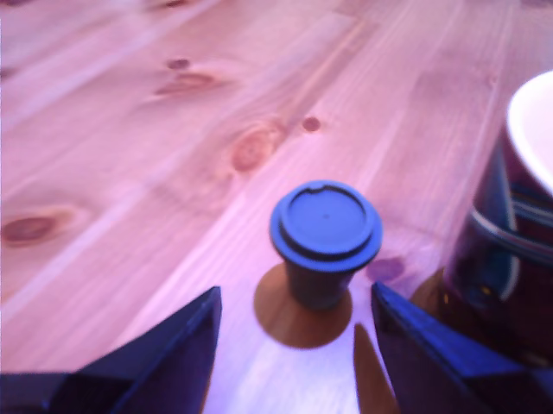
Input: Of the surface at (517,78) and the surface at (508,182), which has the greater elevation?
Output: the surface at (508,182)
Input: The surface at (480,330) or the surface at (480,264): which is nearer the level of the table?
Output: the surface at (480,330)
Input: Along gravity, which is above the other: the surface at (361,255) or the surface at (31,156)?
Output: the surface at (361,255)
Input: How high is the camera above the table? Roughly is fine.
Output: around 5 in
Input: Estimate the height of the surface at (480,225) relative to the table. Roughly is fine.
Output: around 2 in
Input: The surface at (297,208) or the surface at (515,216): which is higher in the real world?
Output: the surface at (515,216)
